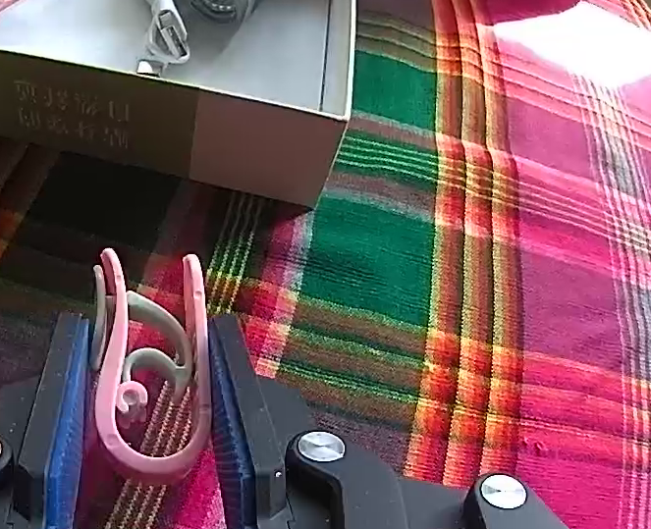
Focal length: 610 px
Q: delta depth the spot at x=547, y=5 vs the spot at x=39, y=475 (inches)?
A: 8.7 in
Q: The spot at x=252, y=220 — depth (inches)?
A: 6.5 in
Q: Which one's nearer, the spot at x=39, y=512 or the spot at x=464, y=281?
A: the spot at x=39, y=512
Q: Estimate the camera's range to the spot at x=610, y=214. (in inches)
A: 8.1 in
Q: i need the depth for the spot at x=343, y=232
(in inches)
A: 6.8 in
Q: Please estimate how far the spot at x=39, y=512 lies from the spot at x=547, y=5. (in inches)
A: 12.6 in
